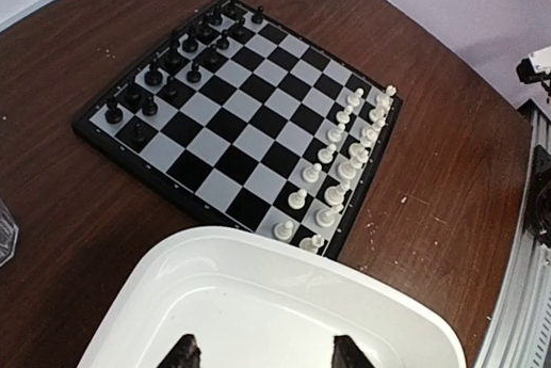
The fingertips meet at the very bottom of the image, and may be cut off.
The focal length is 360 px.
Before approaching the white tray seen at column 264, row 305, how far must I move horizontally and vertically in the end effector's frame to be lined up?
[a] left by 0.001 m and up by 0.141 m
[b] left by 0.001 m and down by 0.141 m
[b]
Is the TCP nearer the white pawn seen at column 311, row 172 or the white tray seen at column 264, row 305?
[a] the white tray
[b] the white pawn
[a]
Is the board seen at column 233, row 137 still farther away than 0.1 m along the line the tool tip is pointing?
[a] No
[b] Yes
[b]
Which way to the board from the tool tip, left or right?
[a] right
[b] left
[b]
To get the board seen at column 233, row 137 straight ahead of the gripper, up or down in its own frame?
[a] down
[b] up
[a]
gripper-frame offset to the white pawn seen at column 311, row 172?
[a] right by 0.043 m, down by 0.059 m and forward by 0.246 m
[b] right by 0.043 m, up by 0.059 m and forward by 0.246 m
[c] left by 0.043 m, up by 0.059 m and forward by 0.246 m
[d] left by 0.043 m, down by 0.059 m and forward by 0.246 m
[a]
